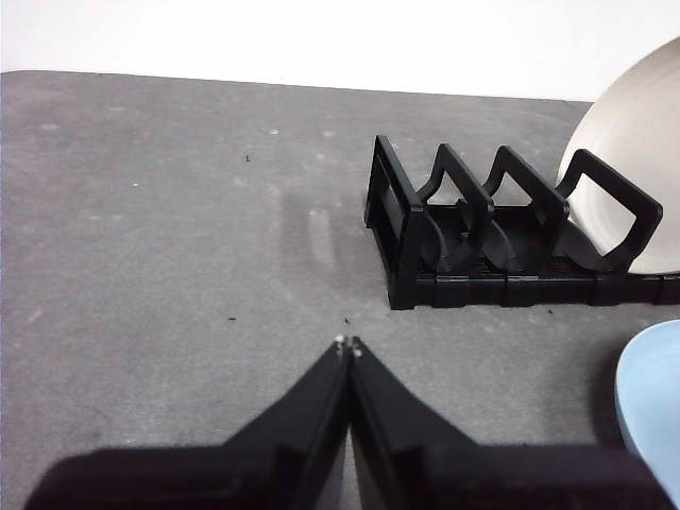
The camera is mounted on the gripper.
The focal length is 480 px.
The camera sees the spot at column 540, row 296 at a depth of 0.34 metres.
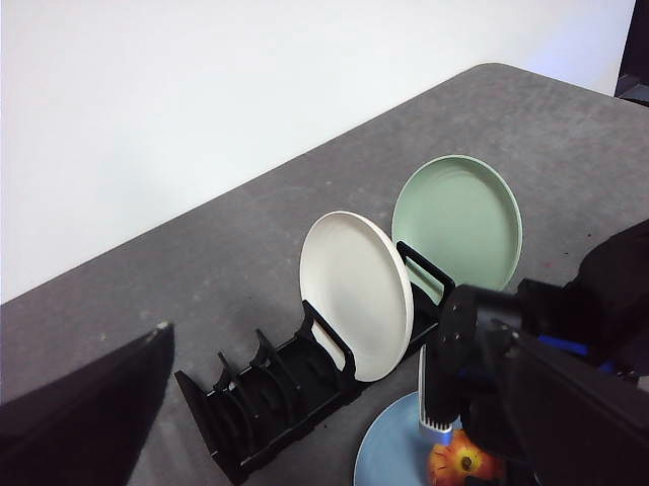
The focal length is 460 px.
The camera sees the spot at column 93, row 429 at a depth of 0.09 metres.
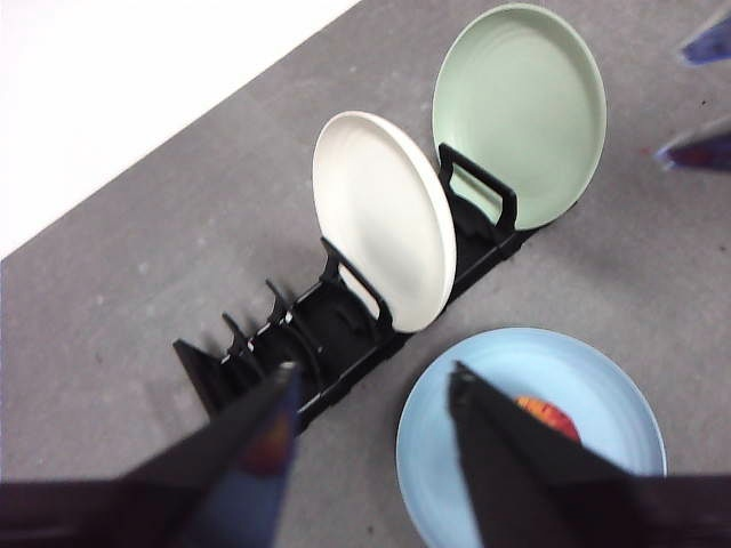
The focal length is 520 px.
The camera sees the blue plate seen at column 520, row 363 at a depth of 0.46 metres.
